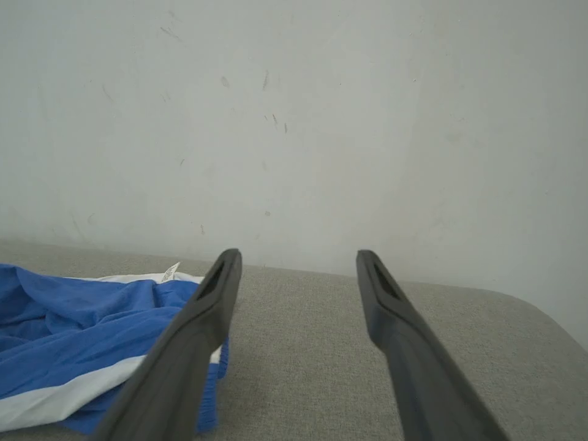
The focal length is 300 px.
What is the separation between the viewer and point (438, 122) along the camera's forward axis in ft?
1.472

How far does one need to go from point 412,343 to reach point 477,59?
48.1 cm

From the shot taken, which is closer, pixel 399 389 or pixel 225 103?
pixel 399 389

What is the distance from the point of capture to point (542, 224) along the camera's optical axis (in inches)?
19.50

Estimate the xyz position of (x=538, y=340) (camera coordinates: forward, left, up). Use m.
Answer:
(0.348, -0.294, -0.145)

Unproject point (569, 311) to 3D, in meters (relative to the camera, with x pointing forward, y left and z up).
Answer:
(0.559, -0.539, -0.178)

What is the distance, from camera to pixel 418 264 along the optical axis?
21.97 inches

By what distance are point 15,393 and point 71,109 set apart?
47.2cm

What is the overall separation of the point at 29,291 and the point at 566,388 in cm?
51.9

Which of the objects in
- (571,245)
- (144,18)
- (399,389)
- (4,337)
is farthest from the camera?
(571,245)

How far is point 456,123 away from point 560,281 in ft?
1.222

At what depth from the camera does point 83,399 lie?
19.1 cm

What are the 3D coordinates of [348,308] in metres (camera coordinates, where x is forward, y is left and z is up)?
(0.366, -0.066, -0.107)

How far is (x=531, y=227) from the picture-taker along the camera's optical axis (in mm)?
500

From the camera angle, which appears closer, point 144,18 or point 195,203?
point 144,18

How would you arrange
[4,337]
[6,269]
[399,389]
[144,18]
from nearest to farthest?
[399,389] → [4,337] → [6,269] → [144,18]

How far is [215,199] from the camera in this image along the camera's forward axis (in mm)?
549

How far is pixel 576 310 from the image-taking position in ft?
1.830

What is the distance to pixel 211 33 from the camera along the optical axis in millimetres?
435

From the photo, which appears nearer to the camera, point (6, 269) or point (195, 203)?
point (6, 269)

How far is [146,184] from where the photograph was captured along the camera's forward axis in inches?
21.71

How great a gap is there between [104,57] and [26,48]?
0.138 m

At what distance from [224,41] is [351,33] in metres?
0.184
